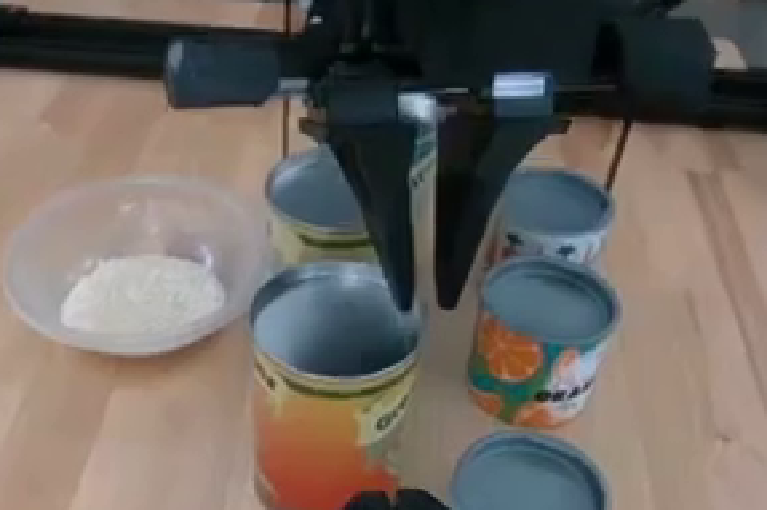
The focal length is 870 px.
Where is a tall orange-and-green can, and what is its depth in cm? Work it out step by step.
Position in the image: (330, 391)
Endpoints: (255, 393), (410, 393)
Size in the image = 410 - 255 = 155 px
Physical size ~ 5.9 cm
Distance from the camera = focal length * physical size / size in the image = 870 * 5.9 / 155 = 33.1 cm
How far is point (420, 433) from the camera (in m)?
0.42
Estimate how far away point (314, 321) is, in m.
0.34
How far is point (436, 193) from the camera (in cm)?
32.8
